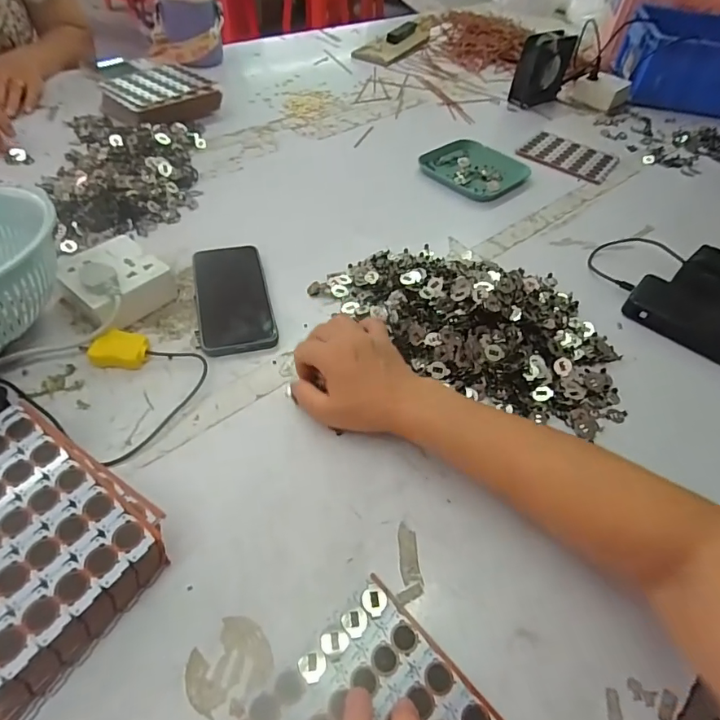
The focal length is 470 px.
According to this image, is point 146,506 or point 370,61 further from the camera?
point 370,61

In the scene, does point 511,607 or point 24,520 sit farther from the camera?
point 511,607

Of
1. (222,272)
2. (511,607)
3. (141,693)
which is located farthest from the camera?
(222,272)

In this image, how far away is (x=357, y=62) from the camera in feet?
3.28

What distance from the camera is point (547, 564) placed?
34.0 centimetres

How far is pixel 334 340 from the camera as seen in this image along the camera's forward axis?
40.6 centimetres

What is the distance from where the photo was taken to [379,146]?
769 millimetres

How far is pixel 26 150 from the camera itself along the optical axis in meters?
0.69

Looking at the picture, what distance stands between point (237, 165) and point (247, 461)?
0.49 meters

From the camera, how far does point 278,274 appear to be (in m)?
0.54

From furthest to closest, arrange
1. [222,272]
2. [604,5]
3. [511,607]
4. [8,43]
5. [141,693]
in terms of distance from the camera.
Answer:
1. [604,5]
2. [8,43]
3. [222,272]
4. [511,607]
5. [141,693]

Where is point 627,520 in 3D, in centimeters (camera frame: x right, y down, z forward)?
(16.5, 9.9, 28.7)

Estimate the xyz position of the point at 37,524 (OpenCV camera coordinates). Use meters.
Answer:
(-0.200, 0.102, 0.289)

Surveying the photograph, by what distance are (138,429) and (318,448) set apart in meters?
0.16

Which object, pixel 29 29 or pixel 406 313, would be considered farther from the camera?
pixel 29 29

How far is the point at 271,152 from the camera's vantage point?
732 mm

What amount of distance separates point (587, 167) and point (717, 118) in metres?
0.39

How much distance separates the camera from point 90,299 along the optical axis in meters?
0.44

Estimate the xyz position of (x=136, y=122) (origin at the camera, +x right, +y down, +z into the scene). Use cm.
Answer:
(-34.0, -36.1, 70.9)

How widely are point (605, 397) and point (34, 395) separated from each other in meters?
0.53

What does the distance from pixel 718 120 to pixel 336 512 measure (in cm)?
107.0

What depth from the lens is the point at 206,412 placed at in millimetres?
420

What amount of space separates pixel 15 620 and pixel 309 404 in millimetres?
239
